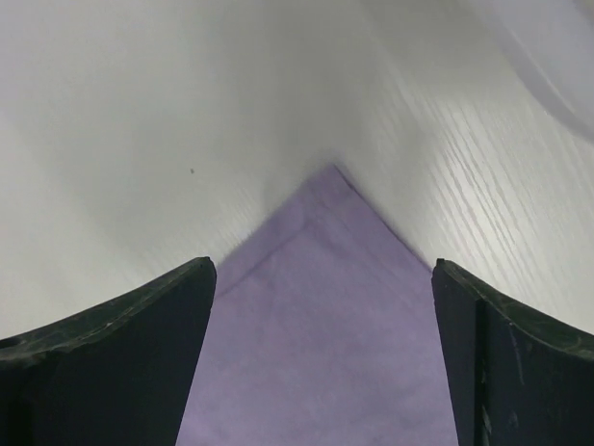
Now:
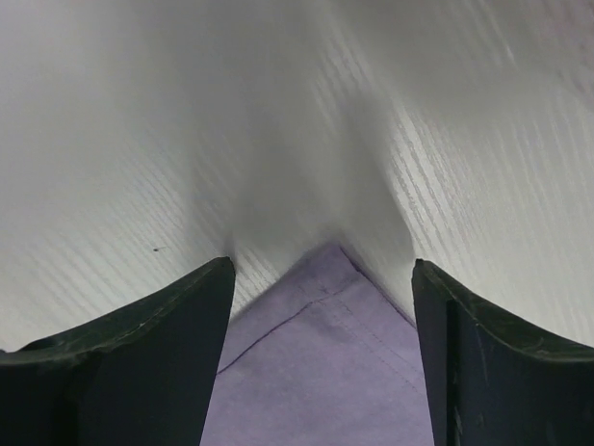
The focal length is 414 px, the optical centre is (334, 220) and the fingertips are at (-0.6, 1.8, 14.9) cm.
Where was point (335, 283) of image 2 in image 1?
[332, 198]
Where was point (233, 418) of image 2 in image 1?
[252, 330]
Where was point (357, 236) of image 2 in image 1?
[351, 158]
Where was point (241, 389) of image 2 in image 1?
[257, 301]
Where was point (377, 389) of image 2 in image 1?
[378, 310]
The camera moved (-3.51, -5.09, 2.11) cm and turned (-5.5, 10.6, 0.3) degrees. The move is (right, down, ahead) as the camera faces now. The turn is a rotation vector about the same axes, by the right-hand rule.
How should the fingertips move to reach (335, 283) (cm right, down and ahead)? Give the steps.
Match in image 1: (332, 198)
Lens distortion: small
Without the rotation = (332, 198) rotated by (5.5, -10.6, -0.3) degrees = (254, 157)
Parallax in y = 157 - 283 = -126 px
Pixels from centre = 157 - 220 = -63 px
Depth = (focal length × move down - pixels from centre × move ahead) / parallax = (414 × (-5.09) - (-63) × 2.11) / (-126) = (-2107.26 - (-132.93)) / (-126) = -1974.33 / (-126) = 15.7 cm
Right of the camera = (x - centre x) × depth / focal length = (335 - 334) × 15.7 / 414 = 0.0 cm
Down from the camera = (y - centre y) × depth / focal length = (283 - 220) × 15.7 / 414 = 2.4 cm
Offset = (right, down, depth) - fingertips = (0.0, 2.4, 15.7) - (-0.6, 1.8, 14.9) = (0.6, 0.6, 0.8) cm
Between the fingers? yes
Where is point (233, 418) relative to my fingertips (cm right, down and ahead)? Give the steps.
Match in image 1: (252, 330)
Lens distortion: small
Without the rotation = (252, 330) rotated by (5.5, -10.6, -0.3) degrees = (172, 294)
Parallax in y = 294 - 418 = -124 px
Pixels from centre = 294 - 220 = 74 px
Depth = (focal length × move down - pixels from centre × move ahead) / parallax = (414 × (-5.09) - 74 × 2.11) / (-124) = (-2107.26 - 156.14) / (-124) = -2263.4 / (-124) = 18.3 cm
Right of the camera = (x - centre x) × depth / focal length = (233 - 334) × 18.3 / 414 = -4.5 cm
Down from the camera = (y - centre y) × depth / focal length = (418 - 220) × 18.3 / 414 = 8.8 cm
Offset = (right, down, depth) - fingertips = (-4.5, 8.8, 18.3) - (-0.6, 1.8, 14.9) = (-3.9, 7.0, 3.4) cm
Between the fingers? no
